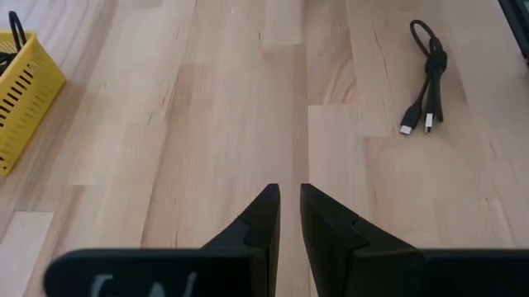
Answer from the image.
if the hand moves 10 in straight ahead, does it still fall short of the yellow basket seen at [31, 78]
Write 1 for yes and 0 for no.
0
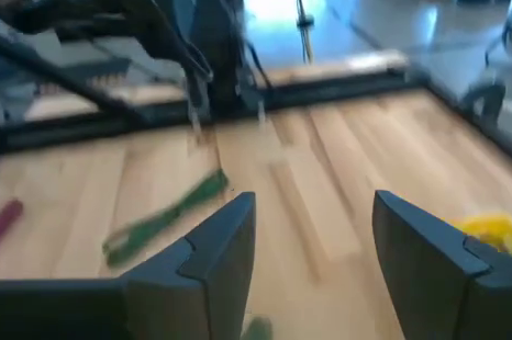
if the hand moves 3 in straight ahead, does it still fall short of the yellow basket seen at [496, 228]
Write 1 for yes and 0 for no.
1
